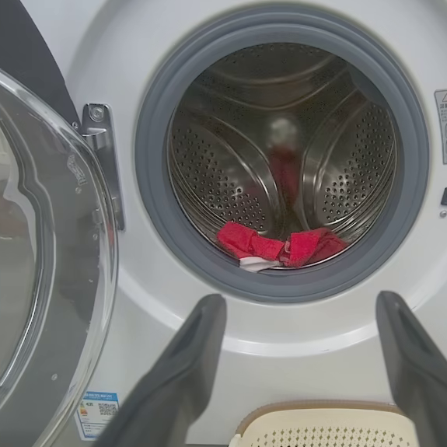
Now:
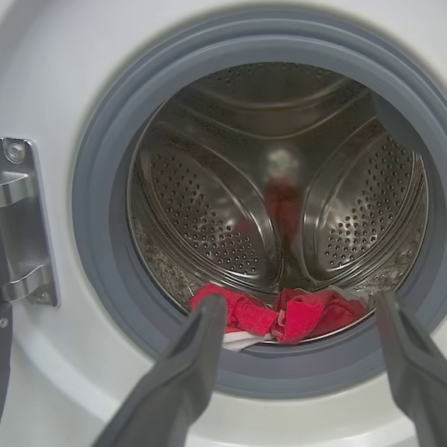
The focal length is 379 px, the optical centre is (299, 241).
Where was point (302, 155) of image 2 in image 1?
[299, 122]
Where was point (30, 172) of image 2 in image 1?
[107, 128]
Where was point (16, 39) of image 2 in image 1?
[100, 34]
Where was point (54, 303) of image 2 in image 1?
[122, 228]
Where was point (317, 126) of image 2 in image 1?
[311, 98]
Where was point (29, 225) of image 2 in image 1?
[107, 167]
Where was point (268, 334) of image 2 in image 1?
[277, 261]
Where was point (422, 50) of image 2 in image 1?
[376, 30]
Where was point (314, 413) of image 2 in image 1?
[315, 313]
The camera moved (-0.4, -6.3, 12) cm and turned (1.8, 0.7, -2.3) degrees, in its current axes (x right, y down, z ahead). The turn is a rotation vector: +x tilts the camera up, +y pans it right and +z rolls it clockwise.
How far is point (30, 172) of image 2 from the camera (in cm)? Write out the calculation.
Same point in image 1: (107, 128)
Lens distortion: too large to triangulate
Estimated depth ≈ 26.8 cm
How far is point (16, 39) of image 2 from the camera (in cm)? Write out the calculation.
Same point in image 1: (100, 34)
Lens distortion: too large to triangulate
Estimated depth ≈ 22.9 cm
